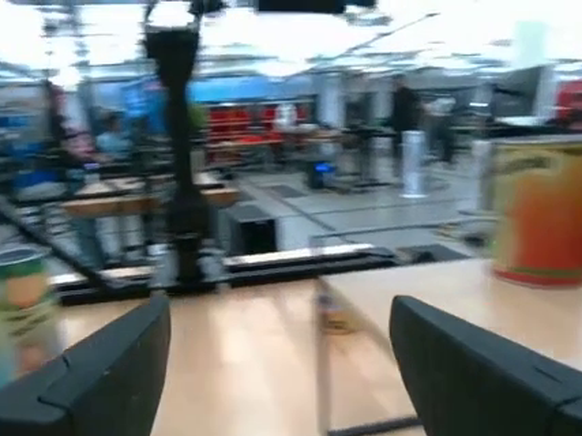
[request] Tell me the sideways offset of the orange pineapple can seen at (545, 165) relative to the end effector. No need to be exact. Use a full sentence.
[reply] The horizontal offset in the image from the tool tip to the orange pineapple can seen at (545, 165) is 7 in right.
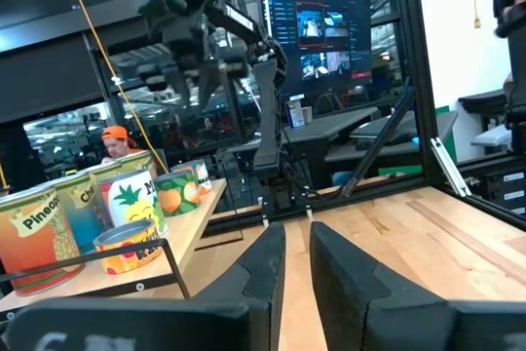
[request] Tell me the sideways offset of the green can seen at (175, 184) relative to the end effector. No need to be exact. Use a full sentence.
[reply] The horizontal offset in the image from the tool tip to the green can seen at (175, 184) is 6 in left.
